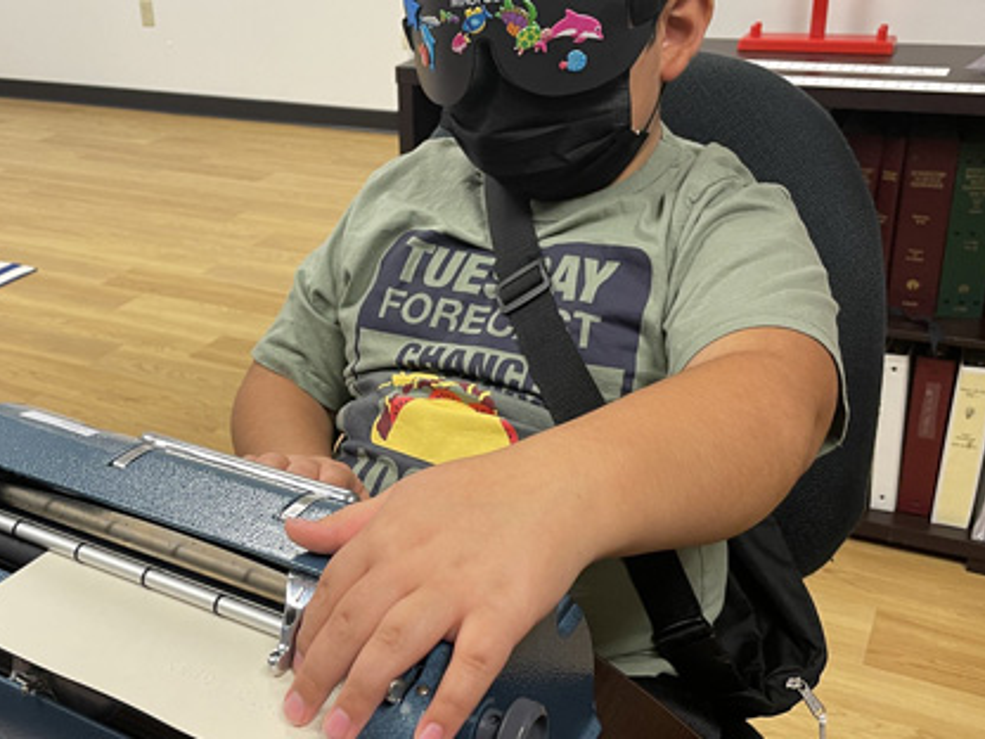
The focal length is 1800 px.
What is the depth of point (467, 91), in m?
1.407
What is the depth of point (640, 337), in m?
1.367
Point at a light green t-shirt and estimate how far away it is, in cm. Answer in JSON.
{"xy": [609, 292], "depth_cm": 138.0}
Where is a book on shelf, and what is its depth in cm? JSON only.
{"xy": [922, 219], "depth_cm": 230.9}
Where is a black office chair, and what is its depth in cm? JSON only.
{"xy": [839, 242], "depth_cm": 141.7}
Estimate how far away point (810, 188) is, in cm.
143.7
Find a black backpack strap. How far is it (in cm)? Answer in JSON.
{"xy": [576, 401], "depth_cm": 133.7}
